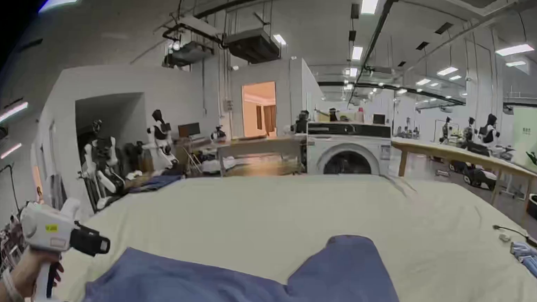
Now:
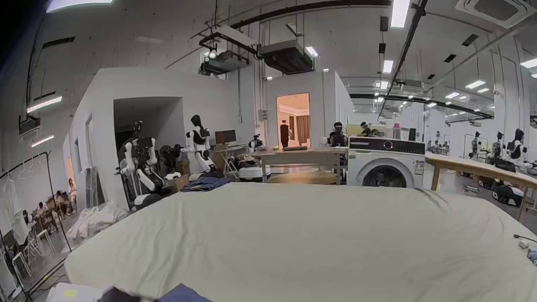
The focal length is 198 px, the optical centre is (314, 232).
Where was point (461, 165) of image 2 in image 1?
[432, 149]
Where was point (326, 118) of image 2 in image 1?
[292, 107]
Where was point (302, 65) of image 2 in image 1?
[269, 53]
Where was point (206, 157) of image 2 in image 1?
[168, 152]
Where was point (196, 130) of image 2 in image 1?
[157, 125]
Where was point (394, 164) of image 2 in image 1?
[357, 150]
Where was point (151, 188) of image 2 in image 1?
[112, 190]
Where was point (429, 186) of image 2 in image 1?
[395, 171]
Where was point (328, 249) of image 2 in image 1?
[255, 260]
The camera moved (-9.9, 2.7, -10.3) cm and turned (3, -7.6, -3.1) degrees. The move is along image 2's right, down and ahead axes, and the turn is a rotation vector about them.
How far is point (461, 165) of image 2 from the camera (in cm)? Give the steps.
Same point in image 1: (432, 149)
Lens distortion: too large to triangulate
Depth ≈ 116.8 cm
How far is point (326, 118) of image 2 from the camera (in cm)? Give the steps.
Same point in image 1: (292, 107)
Lens distortion: too large to triangulate
Depth ≈ 504.5 cm
